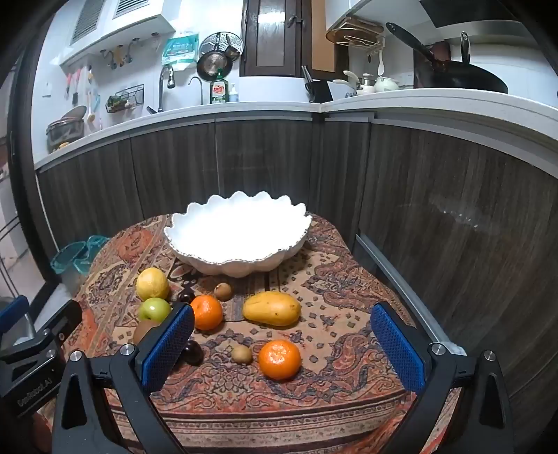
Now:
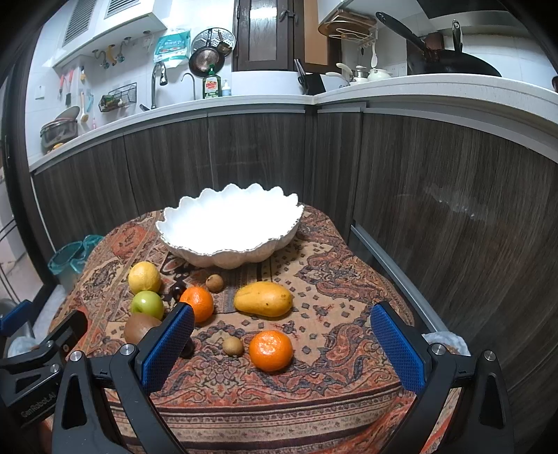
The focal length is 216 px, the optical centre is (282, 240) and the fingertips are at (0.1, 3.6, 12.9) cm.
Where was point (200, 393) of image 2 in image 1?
[209, 399]
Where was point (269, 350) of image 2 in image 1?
[278, 359]
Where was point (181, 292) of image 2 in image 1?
[190, 300]
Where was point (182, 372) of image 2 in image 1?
[191, 379]
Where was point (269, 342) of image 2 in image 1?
[279, 351]
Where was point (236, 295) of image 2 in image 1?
[245, 304]
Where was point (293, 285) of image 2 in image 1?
[300, 294]
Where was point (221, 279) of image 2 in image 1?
[230, 287]
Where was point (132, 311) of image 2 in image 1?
[140, 317]
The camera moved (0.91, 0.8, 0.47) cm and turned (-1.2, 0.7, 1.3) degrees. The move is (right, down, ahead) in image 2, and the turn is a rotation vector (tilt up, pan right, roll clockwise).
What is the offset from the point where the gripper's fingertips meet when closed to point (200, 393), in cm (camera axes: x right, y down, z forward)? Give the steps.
Same point in image 1: (209, 399)
Lens distortion: too large to triangulate
Depth by eye ≈ 16.9 cm
Right of the camera ≈ -8.5 cm
Down from the camera ≈ 15.7 cm
From the fingertips = (right, down, depth) - fingertips = (-8.5, 15.7, 16.9) - (0.1, 3.6, 12.9) = (-8.6, 12.1, 4.0) cm
Between the fingers? no
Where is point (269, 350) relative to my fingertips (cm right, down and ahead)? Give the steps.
Same point in image 1: (278, 359)
Lens distortion: too large to triangulate
Depth by eye ≈ 19.1 cm
Right of the camera ≈ -1.2 cm
Down from the camera ≈ 10.7 cm
From the fingertips = (right, down, depth) - fingertips = (-1.2, 10.7, 19.1) - (0.1, 3.6, 12.9) = (-1.3, 7.1, 6.2) cm
Between the fingers? no
